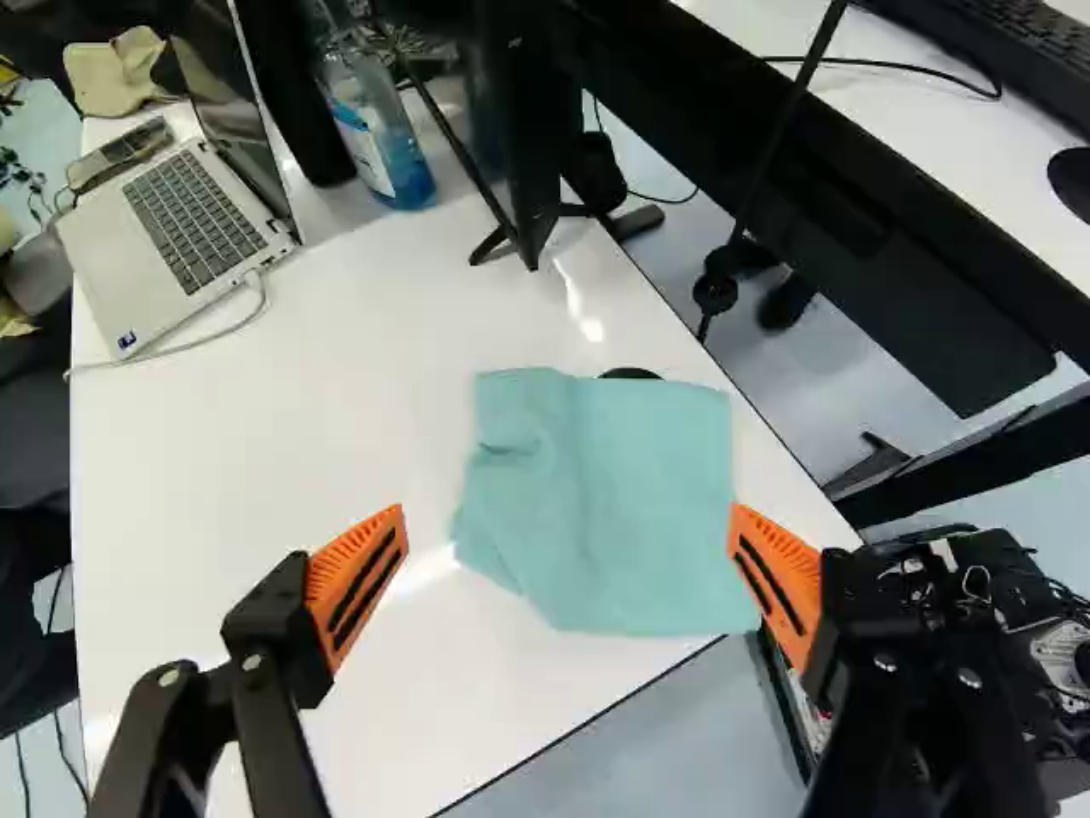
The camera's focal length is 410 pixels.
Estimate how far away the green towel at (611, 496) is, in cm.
33.0
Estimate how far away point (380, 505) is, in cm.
34.8
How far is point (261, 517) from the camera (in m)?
0.348
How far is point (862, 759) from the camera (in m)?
0.082
